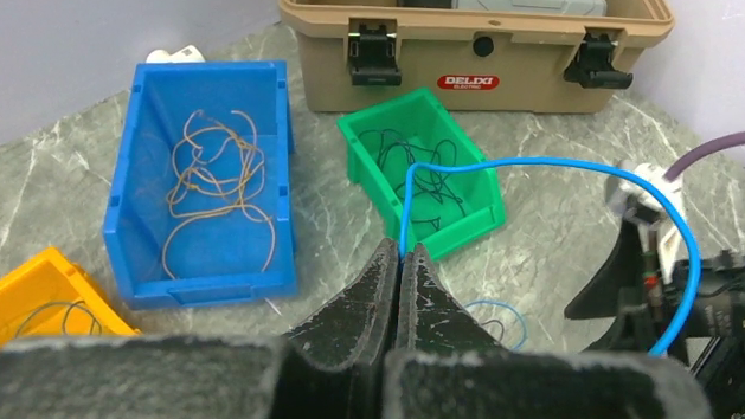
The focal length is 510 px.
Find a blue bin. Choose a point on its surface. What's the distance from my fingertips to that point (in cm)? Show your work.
Where the fingertips would meet: pixel (406, 251), depth ≈ 14.9 cm
Blue bin: pixel (220, 246), depth ≈ 54.1 cm
Forward = object depth - fingertip depth = 54.1 - 14.9 = 39.2 cm
Right of the fingertips ≈ -21.3 cm
Down from the fingertips ≈ 4.1 cm
Distance = √(forward² + right² + down²) = √(39.2² + (-21.3)² + 4.1²) = 44.8 cm
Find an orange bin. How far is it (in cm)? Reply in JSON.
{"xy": [46, 301], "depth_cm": 46.3}
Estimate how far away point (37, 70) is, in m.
0.562
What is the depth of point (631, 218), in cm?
34.0
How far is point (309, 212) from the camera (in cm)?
58.5
